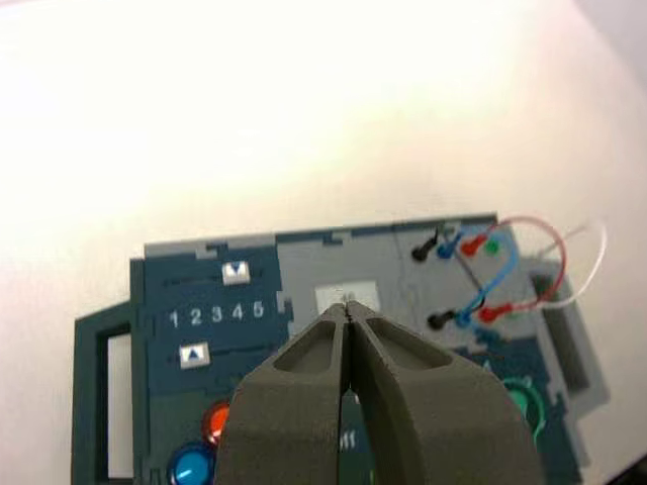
Operator: Distance of point x=212, y=101 from the lens?
A. 49.1 cm
B. 25.0 cm
Robot: A
Operator: hey which is further back, point x=598, y=243 or point x=250, y=253
A. point x=250, y=253
B. point x=598, y=243
Robot: B
Operator: camera to point x=606, y=233 distance pls
A. 51.5 cm
B. 97.2 cm
C. 183.4 cm
Robot: A
Operator: What is the distance between the camera and point x=203, y=442?
A. 15.3 cm
B. 28.5 cm
C. 8.2 cm
Robot: B
Operator: Work out how far point x=487, y=341 is from the camera's viewpoint.
A. 7.5 cm
B. 34.6 cm
C. 16.2 cm
Robot: B
Operator: Work out how far point x=350, y=408 is from the camera's viewpoint.
A. 10.3 cm
B. 17.9 cm
C. 54.1 cm
D. 31.1 cm
Robot: D
Operator: How far is it from point x=250, y=253 over to point x=598, y=243?
A. 29.2 cm
B. 58.1 cm
C. 20.7 cm
D. 41.2 cm
Robot: D
Operator: how far apart point x=203, y=442 and point x=350, y=408
A. 5.1 cm
B. 14.4 cm
C. 7.2 cm
D. 10.2 cm
Robot: D
